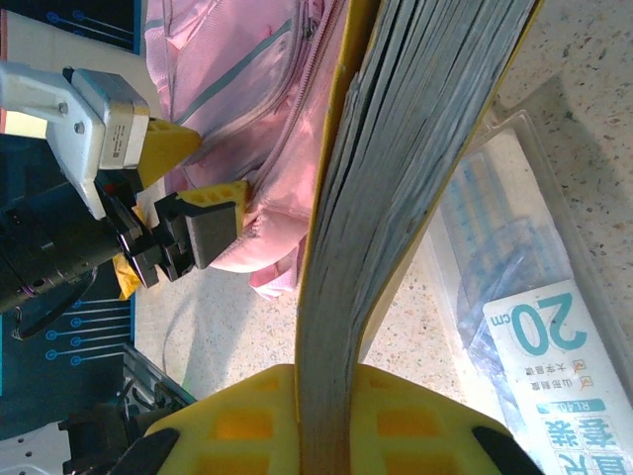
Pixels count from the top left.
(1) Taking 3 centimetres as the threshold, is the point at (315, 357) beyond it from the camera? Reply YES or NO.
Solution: YES
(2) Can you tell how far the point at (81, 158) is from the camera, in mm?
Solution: Measured from the camera, the point at (81, 158) is 205 millimetres away.
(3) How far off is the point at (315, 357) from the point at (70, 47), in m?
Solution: The real-world distance between the point at (70, 47) and the point at (315, 357) is approximately 0.638 metres.
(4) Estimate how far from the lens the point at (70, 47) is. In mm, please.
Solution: The point at (70, 47) lies at roughly 526 millimetres from the camera.
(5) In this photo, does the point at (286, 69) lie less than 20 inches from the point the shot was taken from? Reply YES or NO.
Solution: YES
